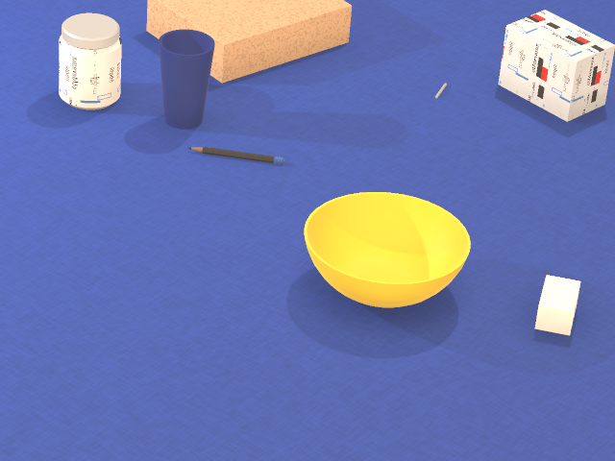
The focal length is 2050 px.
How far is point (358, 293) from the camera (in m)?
2.090
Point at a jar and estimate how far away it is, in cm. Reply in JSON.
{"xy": [89, 61], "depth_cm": 239.6}
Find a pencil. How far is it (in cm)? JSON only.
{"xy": [238, 155], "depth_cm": 236.5}
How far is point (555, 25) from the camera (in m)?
2.524
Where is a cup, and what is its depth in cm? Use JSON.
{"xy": [184, 76], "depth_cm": 236.9}
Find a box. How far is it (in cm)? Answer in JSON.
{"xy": [555, 64], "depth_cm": 247.7}
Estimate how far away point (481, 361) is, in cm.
207.2
